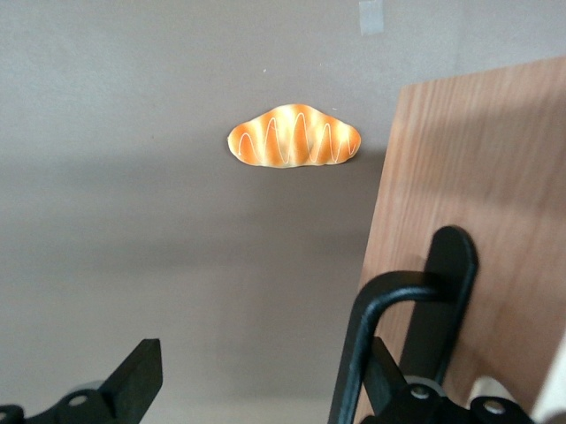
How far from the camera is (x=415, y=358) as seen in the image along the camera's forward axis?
0.499ft

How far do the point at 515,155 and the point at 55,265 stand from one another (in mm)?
447

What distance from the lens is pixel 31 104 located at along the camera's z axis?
0.34 m

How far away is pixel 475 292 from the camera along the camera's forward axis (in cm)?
12.3

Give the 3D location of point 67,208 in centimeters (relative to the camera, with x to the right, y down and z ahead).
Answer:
(-23.9, -1.0, 37.3)

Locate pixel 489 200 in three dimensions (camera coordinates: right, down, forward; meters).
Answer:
(0.072, -0.006, 0.120)

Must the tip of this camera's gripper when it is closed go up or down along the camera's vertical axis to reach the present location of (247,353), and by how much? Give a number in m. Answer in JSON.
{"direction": "down", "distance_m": 0.124}

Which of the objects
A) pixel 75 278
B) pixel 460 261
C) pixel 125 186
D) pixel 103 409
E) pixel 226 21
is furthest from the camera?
pixel 75 278

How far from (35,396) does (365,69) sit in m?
0.56

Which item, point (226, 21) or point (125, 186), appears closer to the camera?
point (226, 21)

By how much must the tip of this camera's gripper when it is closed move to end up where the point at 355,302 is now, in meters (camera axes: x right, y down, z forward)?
(0.040, -0.018, -0.027)

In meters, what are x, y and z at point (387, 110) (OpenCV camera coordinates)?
(0.109, -0.114, 0.367)

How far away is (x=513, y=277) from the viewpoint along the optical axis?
10.8cm

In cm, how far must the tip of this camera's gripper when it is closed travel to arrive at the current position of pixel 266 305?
26.5

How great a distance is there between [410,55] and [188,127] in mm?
242

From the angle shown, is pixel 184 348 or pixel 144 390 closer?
pixel 144 390

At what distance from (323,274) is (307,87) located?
8.43 inches

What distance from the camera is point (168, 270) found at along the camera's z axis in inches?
15.81

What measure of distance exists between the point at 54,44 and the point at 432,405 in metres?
0.41

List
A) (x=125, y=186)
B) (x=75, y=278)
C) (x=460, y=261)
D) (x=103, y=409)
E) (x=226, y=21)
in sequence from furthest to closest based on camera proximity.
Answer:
(x=75, y=278) → (x=125, y=186) → (x=226, y=21) → (x=460, y=261) → (x=103, y=409)

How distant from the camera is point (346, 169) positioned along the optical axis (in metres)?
0.38

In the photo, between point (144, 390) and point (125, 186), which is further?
point (125, 186)

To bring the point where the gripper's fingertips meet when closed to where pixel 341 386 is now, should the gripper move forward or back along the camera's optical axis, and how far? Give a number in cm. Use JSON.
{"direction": "back", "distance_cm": 2.1}

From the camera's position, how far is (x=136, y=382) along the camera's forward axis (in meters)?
0.12

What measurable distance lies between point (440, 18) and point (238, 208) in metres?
0.29

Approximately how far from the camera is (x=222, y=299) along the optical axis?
416 mm

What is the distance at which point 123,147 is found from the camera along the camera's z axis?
35.9 cm
